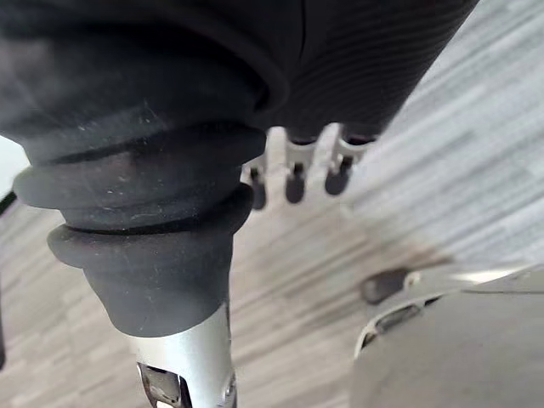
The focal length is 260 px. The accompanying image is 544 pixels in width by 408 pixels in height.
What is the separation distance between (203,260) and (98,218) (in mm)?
27

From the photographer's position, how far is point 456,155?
0.488 meters

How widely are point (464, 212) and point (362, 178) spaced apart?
0.187m

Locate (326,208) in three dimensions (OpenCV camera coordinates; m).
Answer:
(0.132, -0.014, 0.561)

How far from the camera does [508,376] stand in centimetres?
13.6

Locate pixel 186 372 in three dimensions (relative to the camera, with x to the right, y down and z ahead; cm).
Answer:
(-2.7, 5.4, 8.9)

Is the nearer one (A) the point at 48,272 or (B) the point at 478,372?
(B) the point at 478,372

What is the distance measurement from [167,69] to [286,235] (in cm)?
54.7

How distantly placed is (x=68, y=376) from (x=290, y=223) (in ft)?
2.655

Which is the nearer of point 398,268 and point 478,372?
point 478,372

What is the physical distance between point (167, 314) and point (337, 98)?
3.19 inches

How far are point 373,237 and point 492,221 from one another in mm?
194

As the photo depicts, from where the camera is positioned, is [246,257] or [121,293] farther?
[246,257]

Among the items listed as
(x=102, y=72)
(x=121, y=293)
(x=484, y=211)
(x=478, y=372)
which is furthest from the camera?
(x=484, y=211)

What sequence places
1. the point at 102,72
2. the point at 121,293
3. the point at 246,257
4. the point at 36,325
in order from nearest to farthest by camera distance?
the point at 102,72 < the point at 121,293 < the point at 246,257 < the point at 36,325

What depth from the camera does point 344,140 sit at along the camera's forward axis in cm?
12.1

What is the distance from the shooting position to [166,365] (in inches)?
3.37

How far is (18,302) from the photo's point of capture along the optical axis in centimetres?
91.9

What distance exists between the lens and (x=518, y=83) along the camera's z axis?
474 millimetres

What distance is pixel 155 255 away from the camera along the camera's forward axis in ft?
0.207

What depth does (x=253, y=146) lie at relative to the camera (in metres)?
0.066

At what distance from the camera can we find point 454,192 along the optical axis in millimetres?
479

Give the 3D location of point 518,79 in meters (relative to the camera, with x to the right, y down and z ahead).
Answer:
(0.473, -0.255, 0.476)
